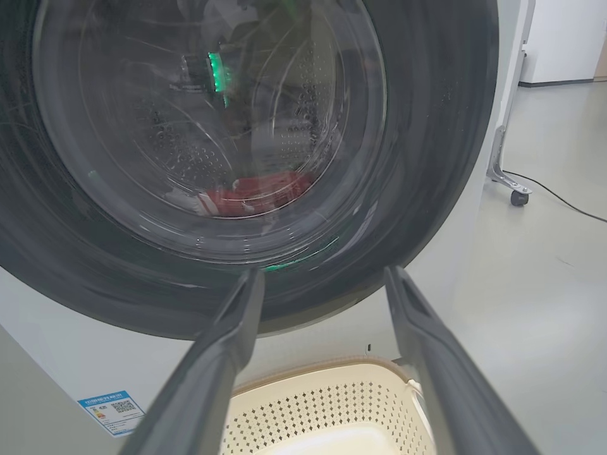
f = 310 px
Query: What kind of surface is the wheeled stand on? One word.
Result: Floor
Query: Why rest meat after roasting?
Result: Resting lets the juices settle back into the meat so it stays moist when cut.
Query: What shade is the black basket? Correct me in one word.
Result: Cream
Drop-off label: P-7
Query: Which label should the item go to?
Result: The item should go to label P-7.
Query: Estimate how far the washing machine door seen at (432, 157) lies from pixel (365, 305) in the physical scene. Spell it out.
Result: twenty-two centimetres
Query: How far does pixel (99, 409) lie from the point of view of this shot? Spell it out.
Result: forty-one centimetres
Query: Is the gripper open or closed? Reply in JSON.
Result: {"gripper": "open"}
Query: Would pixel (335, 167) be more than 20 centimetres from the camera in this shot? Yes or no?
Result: yes
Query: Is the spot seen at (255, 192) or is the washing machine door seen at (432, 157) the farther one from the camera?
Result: the spot seen at (255, 192)
